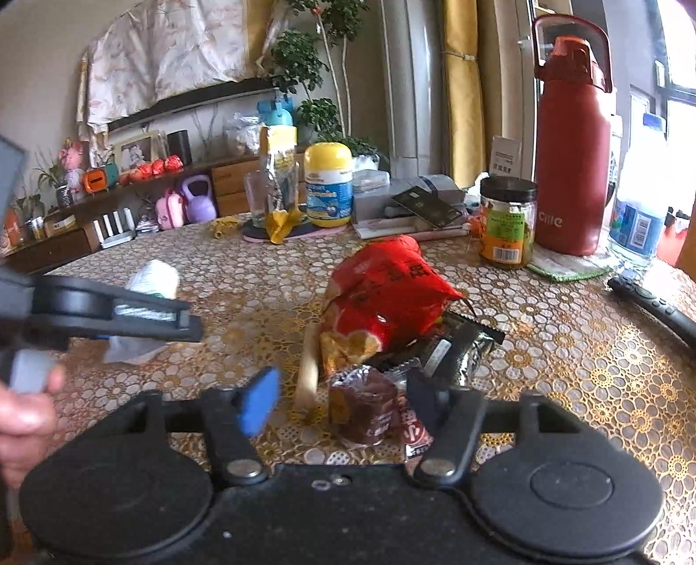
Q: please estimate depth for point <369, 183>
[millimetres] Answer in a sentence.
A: In camera coordinates, point <369, 183> has a depth of 428 millimetres.
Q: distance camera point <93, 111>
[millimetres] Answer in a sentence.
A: From the lens, point <93, 111> is about 1201 millimetres away.
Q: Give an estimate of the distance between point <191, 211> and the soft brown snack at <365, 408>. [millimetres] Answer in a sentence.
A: The Euclidean distance from point <191, 211> to the soft brown snack at <365, 408> measures 1587 millimetres.
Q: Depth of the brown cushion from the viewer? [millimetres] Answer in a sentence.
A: There isn't a brown cushion in this view.
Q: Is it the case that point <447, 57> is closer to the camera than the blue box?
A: This photo doesn't show any blue box.
